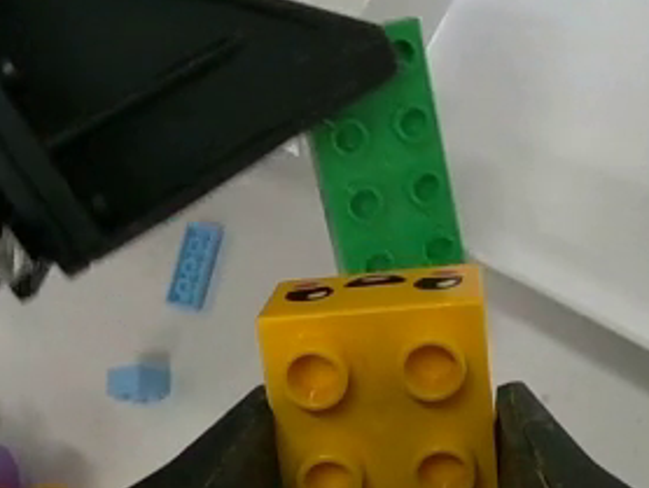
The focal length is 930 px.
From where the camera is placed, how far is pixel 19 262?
0.180m

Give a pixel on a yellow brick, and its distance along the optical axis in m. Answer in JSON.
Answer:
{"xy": [377, 372], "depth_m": 0.128}

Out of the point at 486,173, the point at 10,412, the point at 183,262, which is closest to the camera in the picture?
the point at 486,173

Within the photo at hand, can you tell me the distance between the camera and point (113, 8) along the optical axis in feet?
0.626

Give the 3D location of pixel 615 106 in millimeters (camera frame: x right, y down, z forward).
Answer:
(85, -40, 265)

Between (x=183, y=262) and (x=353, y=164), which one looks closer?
(x=353, y=164)

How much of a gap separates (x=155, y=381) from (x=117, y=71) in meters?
0.173

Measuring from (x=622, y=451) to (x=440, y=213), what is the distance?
84 mm

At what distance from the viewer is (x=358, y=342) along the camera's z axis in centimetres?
12.7

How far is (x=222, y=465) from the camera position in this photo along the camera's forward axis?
0.354 feet

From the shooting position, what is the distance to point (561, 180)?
0.270 meters

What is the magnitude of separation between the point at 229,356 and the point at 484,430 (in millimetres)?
212

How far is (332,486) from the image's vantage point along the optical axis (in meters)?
0.132

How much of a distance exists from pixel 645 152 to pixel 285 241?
0.131 meters

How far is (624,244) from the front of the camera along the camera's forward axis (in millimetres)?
253

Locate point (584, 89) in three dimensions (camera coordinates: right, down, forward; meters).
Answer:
(0.078, -0.046, 0.272)

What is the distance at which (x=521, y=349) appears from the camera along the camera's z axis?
26.6 centimetres

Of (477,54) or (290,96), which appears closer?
(290,96)
